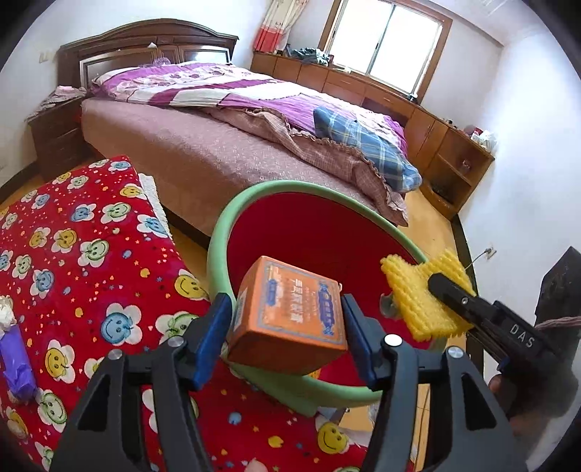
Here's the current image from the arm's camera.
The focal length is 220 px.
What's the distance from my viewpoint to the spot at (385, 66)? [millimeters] ~2152 millimeters
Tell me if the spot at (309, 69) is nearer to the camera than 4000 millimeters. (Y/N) Y
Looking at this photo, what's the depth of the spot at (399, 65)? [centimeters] ~204.0 centimeters
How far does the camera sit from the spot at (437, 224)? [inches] ~63.8 inches
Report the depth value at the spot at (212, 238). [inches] ~6.5 inches
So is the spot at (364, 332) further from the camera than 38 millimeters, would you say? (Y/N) Y
